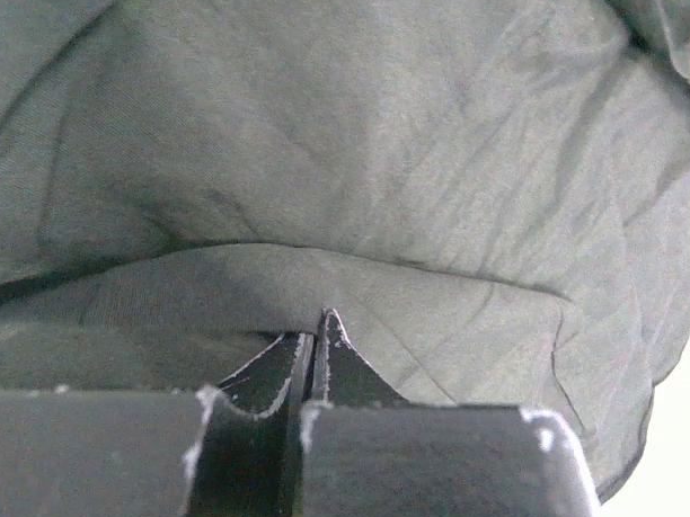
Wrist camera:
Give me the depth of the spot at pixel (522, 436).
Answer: Approximately 0.032m.
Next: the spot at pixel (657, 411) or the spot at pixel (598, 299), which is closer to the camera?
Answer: The spot at pixel (598, 299) is nearer the lens.
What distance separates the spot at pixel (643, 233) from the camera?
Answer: It's roughly 0.350m from the lens.
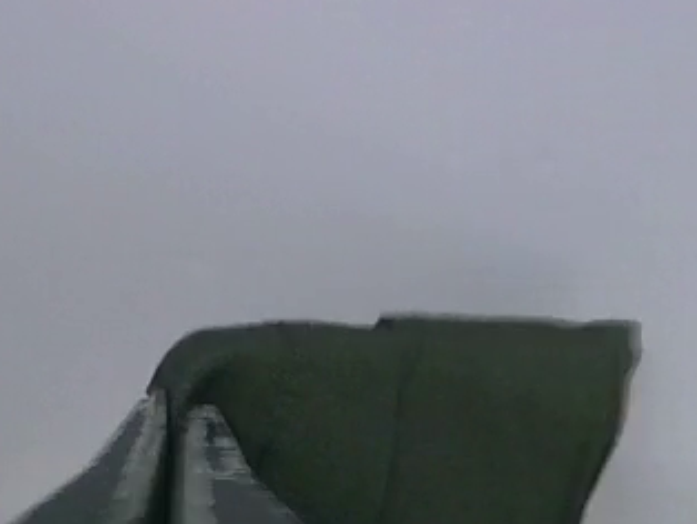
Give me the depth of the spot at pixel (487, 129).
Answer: Approximately 0.189m.
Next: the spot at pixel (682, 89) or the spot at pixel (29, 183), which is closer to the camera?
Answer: The spot at pixel (682, 89) is nearer the lens.
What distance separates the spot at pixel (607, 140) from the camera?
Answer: It's roughly 0.184m from the lens.
